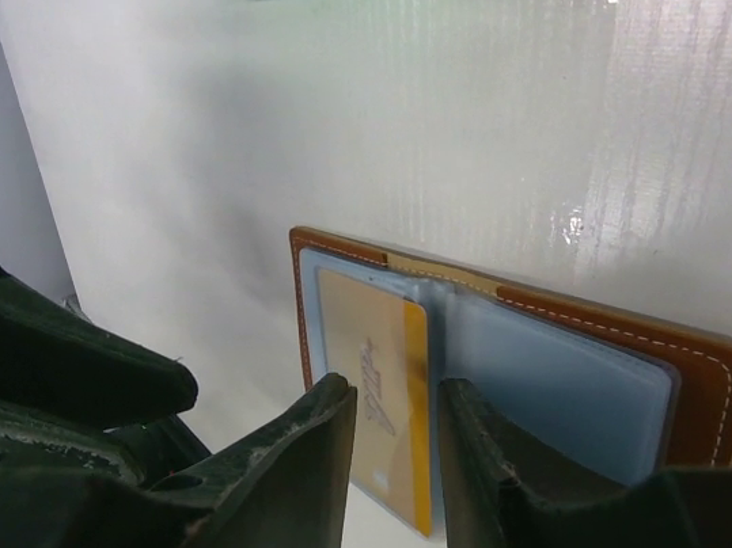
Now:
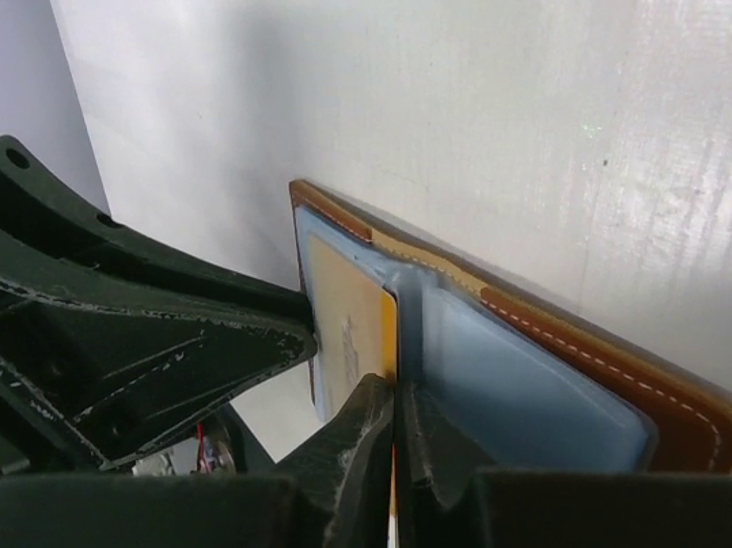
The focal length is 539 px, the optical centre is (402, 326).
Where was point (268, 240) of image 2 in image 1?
[260, 286]
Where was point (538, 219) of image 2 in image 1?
[531, 228]
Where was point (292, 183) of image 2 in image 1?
[293, 230]
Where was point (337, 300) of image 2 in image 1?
[344, 328]
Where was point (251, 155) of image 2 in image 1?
[241, 208]
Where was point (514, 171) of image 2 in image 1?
[506, 191]
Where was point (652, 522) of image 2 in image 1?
on the gripper
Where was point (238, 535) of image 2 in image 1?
on the gripper
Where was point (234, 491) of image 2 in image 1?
on the gripper
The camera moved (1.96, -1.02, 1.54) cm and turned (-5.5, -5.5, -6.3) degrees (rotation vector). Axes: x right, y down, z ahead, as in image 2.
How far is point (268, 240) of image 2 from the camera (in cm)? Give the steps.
Match in image 1: (260, 286)
Lens distortion: small
Corrected for the turn = (260, 286) rotated by (5.5, 5.5, 6.3) degrees = (321, 222)
Shift in x = 321 − 268 = 53 px
Pixels from centre = 321 − 402 = -81 px
Depth = (focal length × move right − pixels from centre × move ahead) / shift = (539 × 1.96 − (-81) × 1.54) / 53 = (1056.44 − (-124.74)) / 53 = 1181.18 / 53 = 22.3 cm
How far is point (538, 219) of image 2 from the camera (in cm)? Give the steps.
Match in image 1: (531, 228)
Lens distortion: small
Corrected for the turn = (531, 228) rotated by (5.5, 5.5, 6.3) degrees = (604, 188)
Shift in x = 604 − 538 = 66 px
Pixels from centre = 604 − 402 = 202 px
Depth = (focal length × move right − pixels from centre × move ahead) / shift = (539 × 1.96 − 202 × 1.54) / 66 = (1056.44 − 311.08) / 66 = 745.36 / 66 = 11.3 cm
